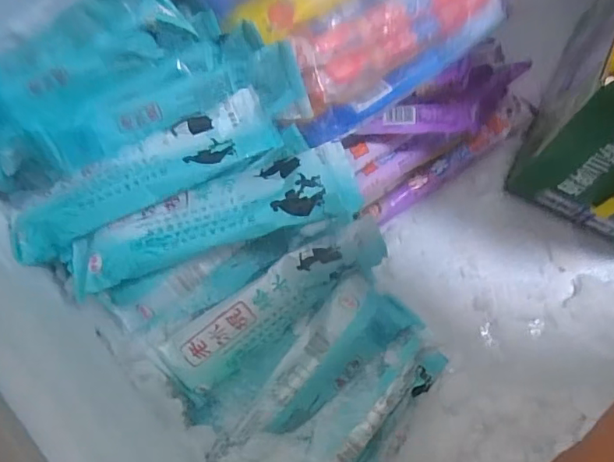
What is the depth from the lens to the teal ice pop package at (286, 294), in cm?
42.1
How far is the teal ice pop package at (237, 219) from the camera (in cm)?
37.3
